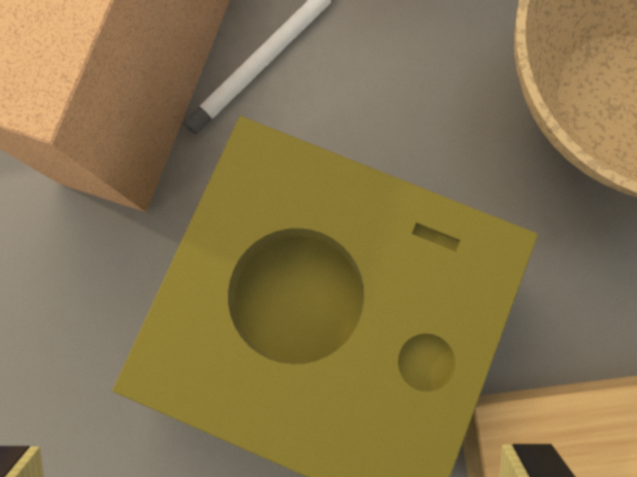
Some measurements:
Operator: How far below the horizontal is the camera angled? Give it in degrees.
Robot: 80
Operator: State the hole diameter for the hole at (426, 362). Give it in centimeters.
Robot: 2.2
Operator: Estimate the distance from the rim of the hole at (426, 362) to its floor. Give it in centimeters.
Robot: 0.5
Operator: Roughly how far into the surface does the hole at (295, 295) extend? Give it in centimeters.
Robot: 1.9
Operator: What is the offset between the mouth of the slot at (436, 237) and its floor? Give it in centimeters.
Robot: 0.4
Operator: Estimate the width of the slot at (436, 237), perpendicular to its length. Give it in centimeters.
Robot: 0.5
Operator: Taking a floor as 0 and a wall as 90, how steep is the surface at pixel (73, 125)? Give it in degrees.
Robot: 90
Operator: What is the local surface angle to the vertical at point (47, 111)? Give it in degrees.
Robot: 90
